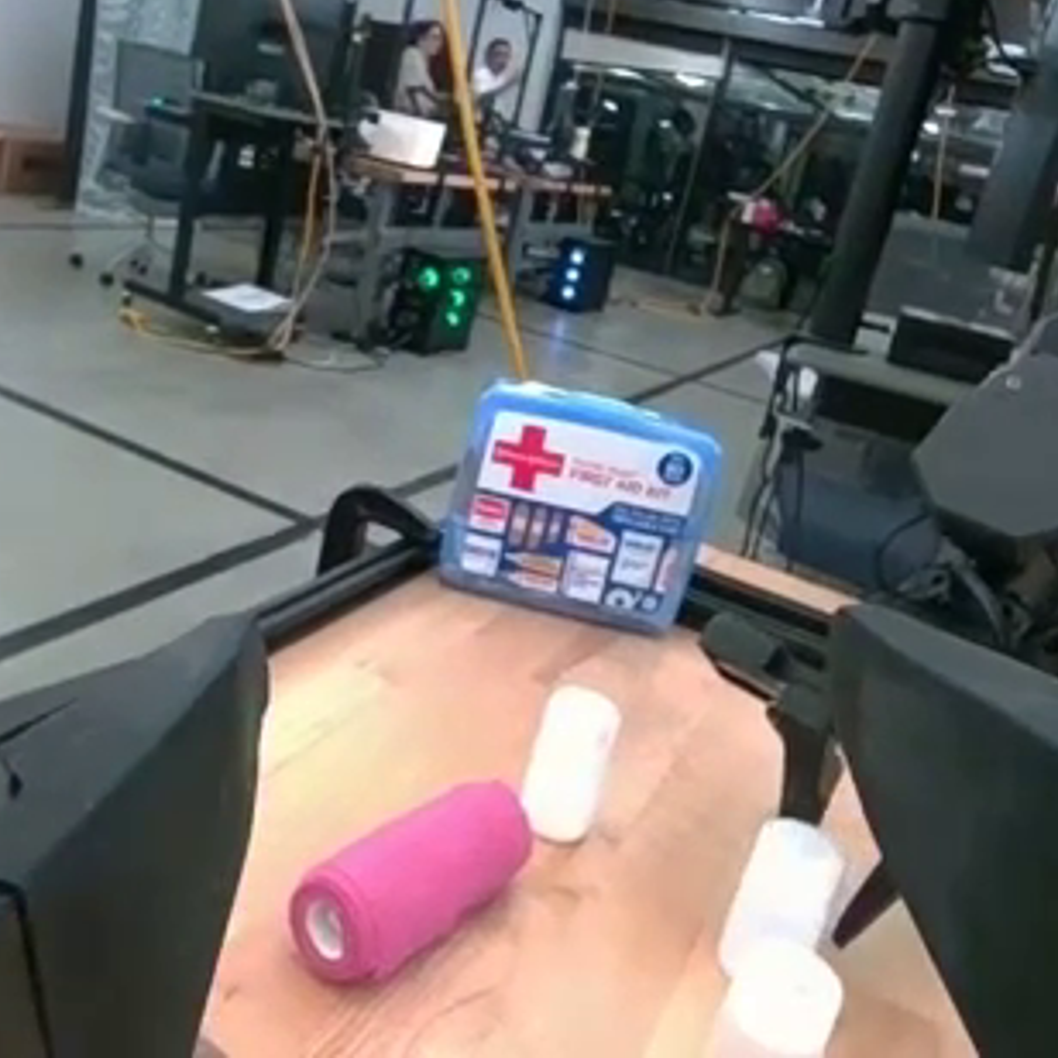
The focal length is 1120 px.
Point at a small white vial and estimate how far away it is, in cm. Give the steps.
Pixel: (565, 778)
Endpoints: (548, 840), (587, 691)
Span in the image = √((587 − 548)² + (840 − 691)²) = 154 px
Actual span ≈ 7.0 cm
Distance from the camera = focal length × actual span ÷ span in the image = 1120 × 7.0 ÷ 154 = 50.9 cm
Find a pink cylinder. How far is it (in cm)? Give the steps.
Pixel: (396, 887)
Endpoints: (381, 830), (445, 936)
Span in the image = √((445 − 381)² + (936 − 830)²) = 124 px
Actual span ≈ 4.6 cm
Distance from the camera = focal length × actual span ÷ span in the image = 1120 × 4.6 ÷ 124 = 41.5 cm
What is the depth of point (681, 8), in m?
5.63
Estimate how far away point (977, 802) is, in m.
0.08
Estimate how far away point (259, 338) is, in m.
4.82
